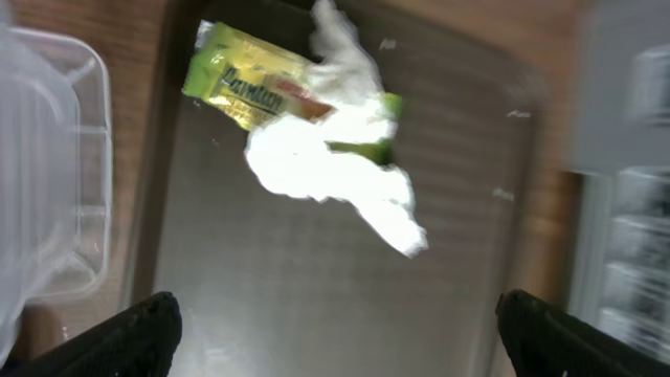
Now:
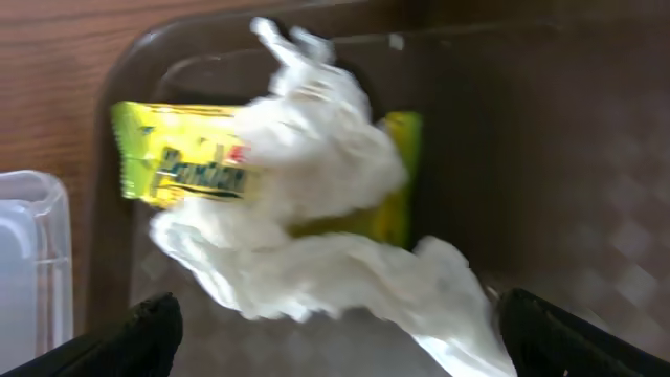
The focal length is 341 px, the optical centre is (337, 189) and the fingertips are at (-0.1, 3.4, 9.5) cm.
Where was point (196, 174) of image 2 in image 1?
[249, 91]
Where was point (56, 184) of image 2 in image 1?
[95, 59]
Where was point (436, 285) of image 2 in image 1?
[392, 188]
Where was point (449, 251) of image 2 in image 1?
[401, 173]
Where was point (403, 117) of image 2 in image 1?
[392, 96]
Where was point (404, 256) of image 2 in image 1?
[381, 169]
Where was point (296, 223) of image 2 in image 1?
[331, 142]
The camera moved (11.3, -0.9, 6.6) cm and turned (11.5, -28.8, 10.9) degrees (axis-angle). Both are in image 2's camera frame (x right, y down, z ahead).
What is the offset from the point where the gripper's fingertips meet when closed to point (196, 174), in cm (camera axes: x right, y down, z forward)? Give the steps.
In image 1: (249, 91)
Lens distortion: small
Without the rotation = (249, 91) rotated by (-11.5, 28.8, -10.9) degrees = (414, 165)
Shift in x = 414 - 196 = 218 px
Pixels from centre = 414 - 337 = 77 px
Depth = (focal length * move right - pixels from centre * move ahead) / shift = (341 * 11.3 - 77 * 6.6) / 218 = (3853.3 - 508.2) / 218 = 3345.1 / 218 = 15.3 cm
Right of the camera = (x - centre x) * depth / focal length = (196 - 337) * 15.3 / 341 = -6.3 cm
Down from the camera = (y - centre y) * depth / focal length = (174 - 189) * 15.3 / 341 = -0.7 cm
From the fingertips = (right, down, depth) - fingertips = (-6.3, -0.7, 15.3) - (-0.1, 3.4, 9.5) = (-6.2, -4.1, 5.8) cm
Between the fingers? no
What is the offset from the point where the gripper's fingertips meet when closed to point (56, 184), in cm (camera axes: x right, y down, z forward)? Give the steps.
In image 1: (95, 59)
Lens distortion: small
Without the rotation = (95, 59) rotated by (-11.5, 28.8, -10.9) degrees = (293, 173)
Shift in x = 293 - 56 = 237 px
Pixels from centre = 293 - 337 = -44 px
Depth = (focal length * move right - pixels from centre * move ahead) / shift = (341 * 11.3 - (-44) * 6.6) / 237 = (3853.3 - (-290.4)) / 237 = 4143.7 / 237 = 17.5 cm
Right of the camera: about -14.7 cm
Down from the camera: about -0.2 cm
From the fingertips = (right, down, depth) - fingertips = (-14.7, -0.2, 17.5) - (-0.1, 3.4, 9.5) = (-14.6, -3.6, 8.0) cm
Between the fingers? no
